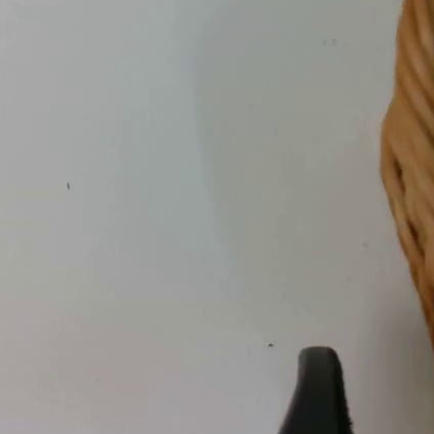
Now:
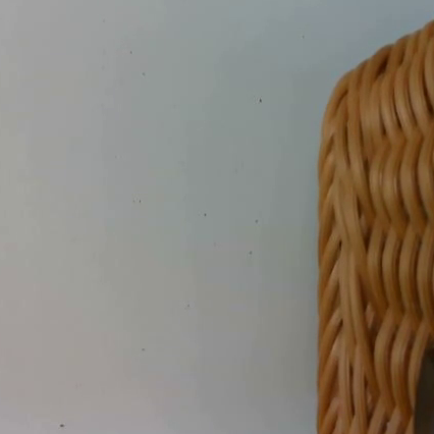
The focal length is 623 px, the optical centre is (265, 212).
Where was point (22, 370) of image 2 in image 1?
[212, 278]
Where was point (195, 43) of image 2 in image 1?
out of view
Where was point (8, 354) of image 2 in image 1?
[191, 258]
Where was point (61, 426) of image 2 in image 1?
[272, 350]
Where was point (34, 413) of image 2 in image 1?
[234, 333]
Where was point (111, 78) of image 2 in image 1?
out of view
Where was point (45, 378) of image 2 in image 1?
[242, 288]
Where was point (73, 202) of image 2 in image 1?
[249, 47]
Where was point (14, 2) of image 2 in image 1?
out of view
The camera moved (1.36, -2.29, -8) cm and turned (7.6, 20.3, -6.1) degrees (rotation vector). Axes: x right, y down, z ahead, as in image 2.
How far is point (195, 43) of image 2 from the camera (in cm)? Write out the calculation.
Match in image 1: out of view, so can't triangulate
Depth by eye: about 28.9 cm
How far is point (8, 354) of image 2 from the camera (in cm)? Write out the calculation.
Match in image 1: (191, 258)
Lens distortion: small
Without the rotation = (191, 258) rotated by (-7.6, -20.3, 6.1) degrees = (-68, 331)
Parallax in x = -68 - 8 = -76 px
Pixels from centre = -68 - 265 = -333 px
Depth = (focal length * move right - pixels from centre * move ahead) / parallax = (623 * 1.36 - (-333) * (-8)) / (-76) = (847.28 - 2664) / (-76) = -1816.72 / (-76) = 23.9 cm
